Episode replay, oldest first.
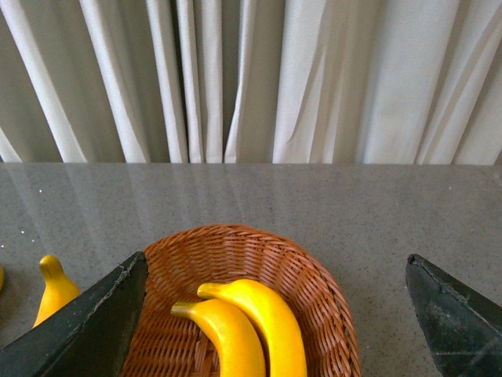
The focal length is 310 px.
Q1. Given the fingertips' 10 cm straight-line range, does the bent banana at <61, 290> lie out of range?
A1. yes

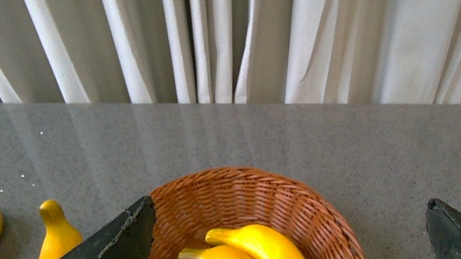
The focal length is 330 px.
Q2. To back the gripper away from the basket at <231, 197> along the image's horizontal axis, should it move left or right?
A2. right

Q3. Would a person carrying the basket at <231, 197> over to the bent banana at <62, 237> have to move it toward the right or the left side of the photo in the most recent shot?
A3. left

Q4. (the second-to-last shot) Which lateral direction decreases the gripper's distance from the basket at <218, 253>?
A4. left

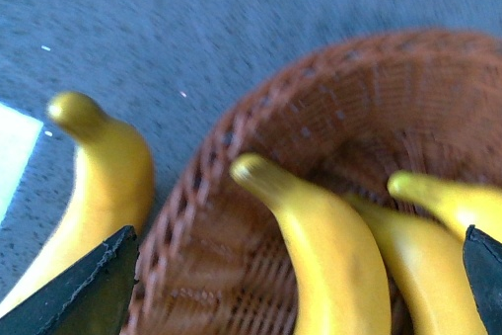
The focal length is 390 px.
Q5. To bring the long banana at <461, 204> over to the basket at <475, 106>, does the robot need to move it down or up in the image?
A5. up

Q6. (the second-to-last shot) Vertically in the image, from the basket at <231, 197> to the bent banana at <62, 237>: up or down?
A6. down

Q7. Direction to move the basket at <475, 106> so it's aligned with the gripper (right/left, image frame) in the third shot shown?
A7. left

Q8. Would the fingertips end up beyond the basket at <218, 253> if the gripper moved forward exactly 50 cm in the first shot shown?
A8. yes

